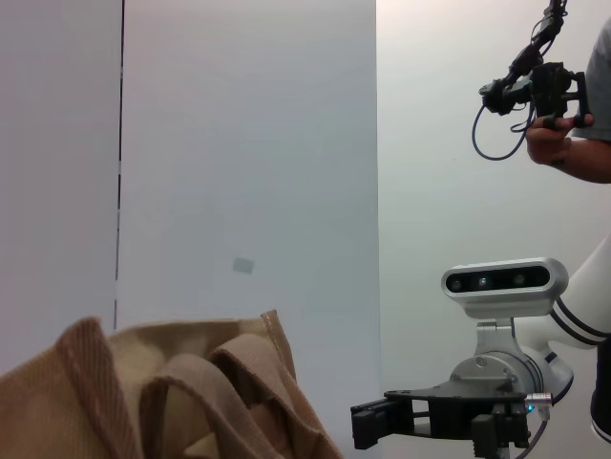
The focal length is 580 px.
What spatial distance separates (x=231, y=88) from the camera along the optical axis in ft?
3.075

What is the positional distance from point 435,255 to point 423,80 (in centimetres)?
52.6

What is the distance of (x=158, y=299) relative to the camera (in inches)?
35.85

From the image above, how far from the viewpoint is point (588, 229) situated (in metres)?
1.642

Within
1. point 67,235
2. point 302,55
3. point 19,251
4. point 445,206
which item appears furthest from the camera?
point 445,206

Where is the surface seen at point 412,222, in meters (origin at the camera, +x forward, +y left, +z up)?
(1.724, -0.337, 0.029)

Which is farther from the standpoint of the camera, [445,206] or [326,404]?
[445,206]

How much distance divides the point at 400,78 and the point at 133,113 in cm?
103.2

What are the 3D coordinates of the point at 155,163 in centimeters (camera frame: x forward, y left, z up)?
(94.1, 23.2, 11.1)

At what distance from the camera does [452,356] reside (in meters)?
1.671

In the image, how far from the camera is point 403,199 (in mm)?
1736

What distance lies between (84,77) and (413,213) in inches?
42.99

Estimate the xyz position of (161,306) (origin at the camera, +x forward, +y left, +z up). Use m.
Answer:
(0.909, 0.214, -0.116)

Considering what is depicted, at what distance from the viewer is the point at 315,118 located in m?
0.913

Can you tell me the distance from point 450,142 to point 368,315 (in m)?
1.002

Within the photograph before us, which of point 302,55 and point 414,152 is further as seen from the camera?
point 414,152

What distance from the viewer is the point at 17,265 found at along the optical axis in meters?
0.722

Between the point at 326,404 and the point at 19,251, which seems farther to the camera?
the point at 326,404

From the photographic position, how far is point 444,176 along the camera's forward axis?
172.0cm

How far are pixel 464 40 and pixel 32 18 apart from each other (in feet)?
4.336

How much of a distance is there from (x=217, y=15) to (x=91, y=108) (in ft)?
0.835

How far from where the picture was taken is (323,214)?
89.3 cm

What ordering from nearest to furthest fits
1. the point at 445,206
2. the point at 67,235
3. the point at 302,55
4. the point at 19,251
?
the point at 19,251 → the point at 67,235 → the point at 302,55 → the point at 445,206
